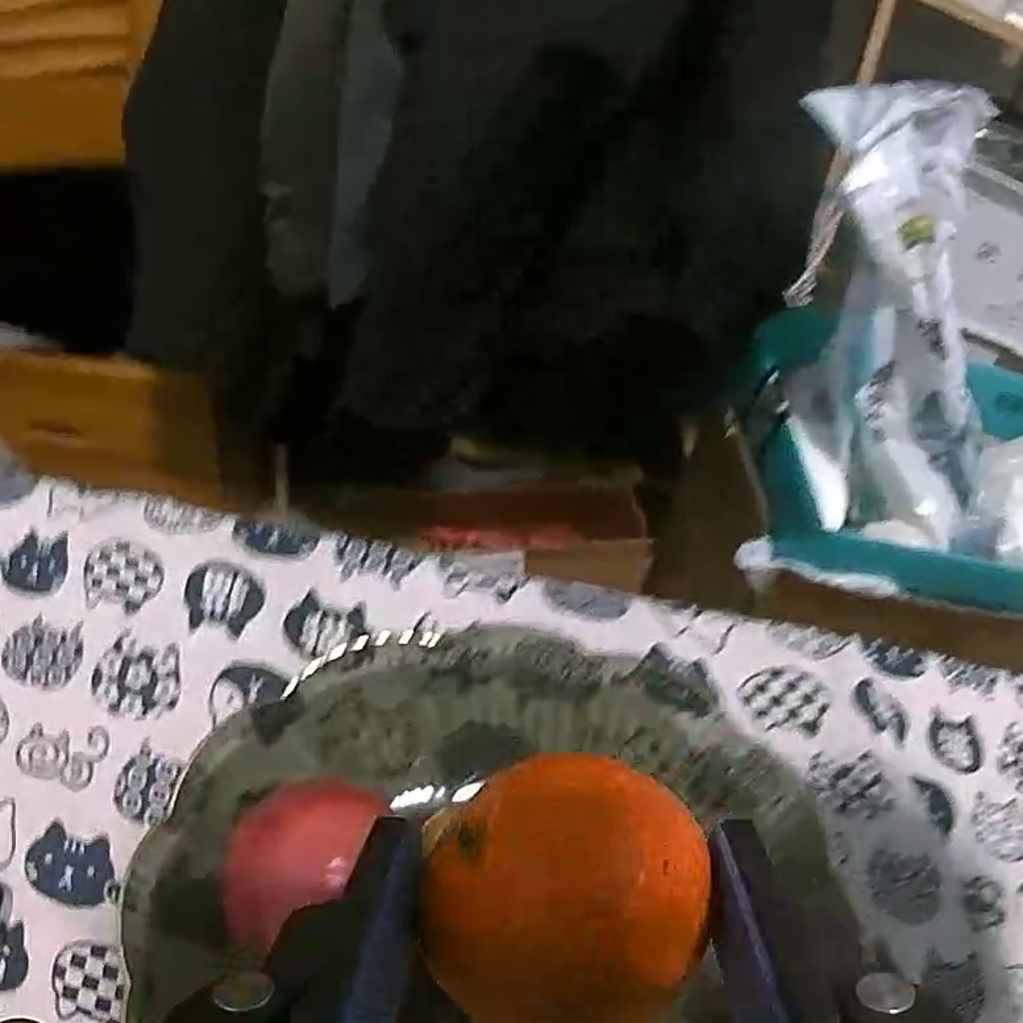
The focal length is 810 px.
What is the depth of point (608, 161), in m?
0.495
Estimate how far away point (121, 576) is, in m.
0.328
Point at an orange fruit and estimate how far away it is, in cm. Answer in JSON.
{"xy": [566, 884], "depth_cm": 10.2}
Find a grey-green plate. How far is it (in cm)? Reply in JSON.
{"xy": [406, 718], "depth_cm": 33.1}
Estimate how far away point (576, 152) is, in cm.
43.4
